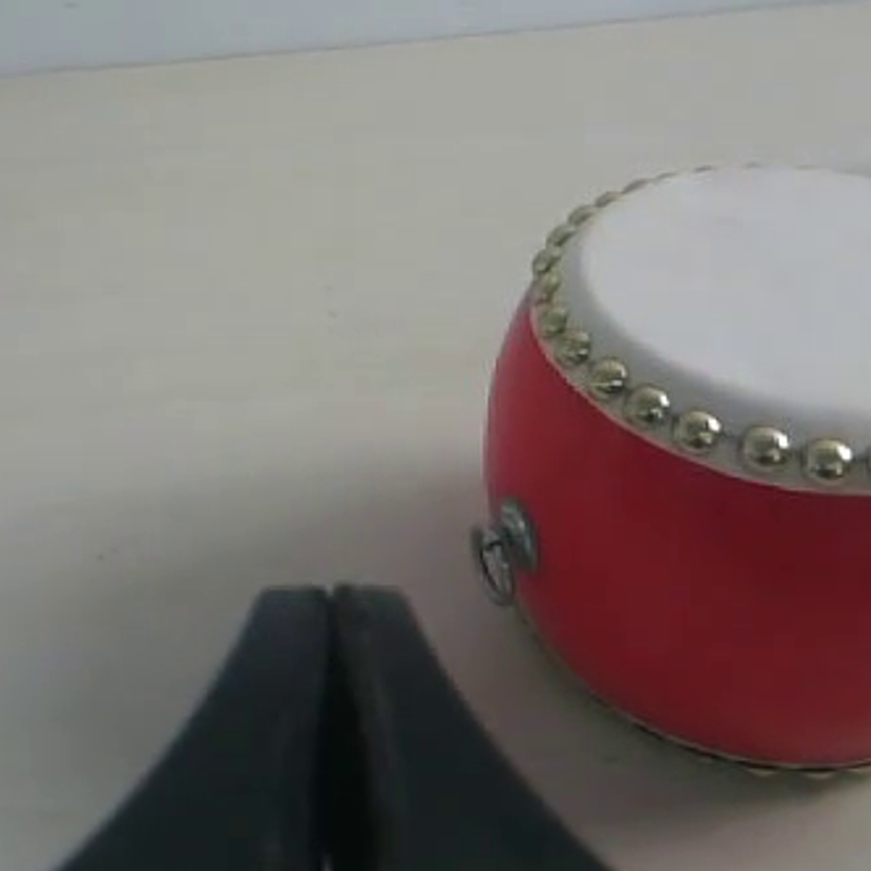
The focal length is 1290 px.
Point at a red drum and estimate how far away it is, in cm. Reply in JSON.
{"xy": [796, 436], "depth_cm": 25.9}
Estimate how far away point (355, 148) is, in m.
0.592
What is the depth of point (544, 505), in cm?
29.9
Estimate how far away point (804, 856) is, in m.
0.300
